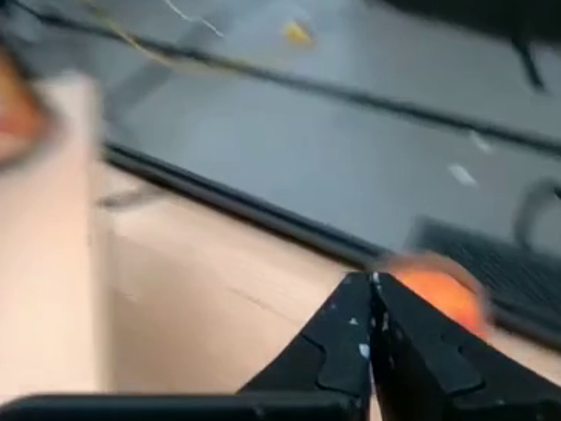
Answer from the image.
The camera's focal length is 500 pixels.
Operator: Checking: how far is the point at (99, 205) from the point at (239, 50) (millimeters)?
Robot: Around 2210mm.
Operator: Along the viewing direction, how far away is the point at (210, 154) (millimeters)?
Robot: It's about 1924mm away.
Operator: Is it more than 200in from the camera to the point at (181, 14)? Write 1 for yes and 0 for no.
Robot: 0
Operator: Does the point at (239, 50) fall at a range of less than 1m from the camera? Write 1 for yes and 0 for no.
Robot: 0
